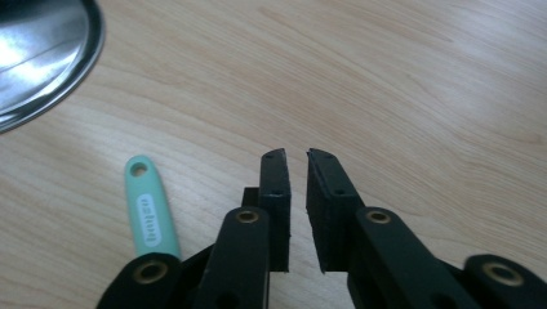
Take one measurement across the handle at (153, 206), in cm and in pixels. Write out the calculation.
Actual size ~ 1.8 cm
Edges: (128, 212), (168, 204)
Size in pixels = sqrt((168 - 128)**2 + (212 - 204)**2) = 41 px
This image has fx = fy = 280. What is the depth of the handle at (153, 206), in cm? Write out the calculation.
Depth = focal length * actual size / size in pixels = 280 * 1.8 / 41 = 12.3 cm
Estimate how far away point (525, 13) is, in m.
0.253
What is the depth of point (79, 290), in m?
0.118
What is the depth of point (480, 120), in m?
0.189
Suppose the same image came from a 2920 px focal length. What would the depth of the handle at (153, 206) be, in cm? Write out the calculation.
Depth = focal length * actual size / size in pixels = 2920 * 1.8 / 41 = 128.2 cm
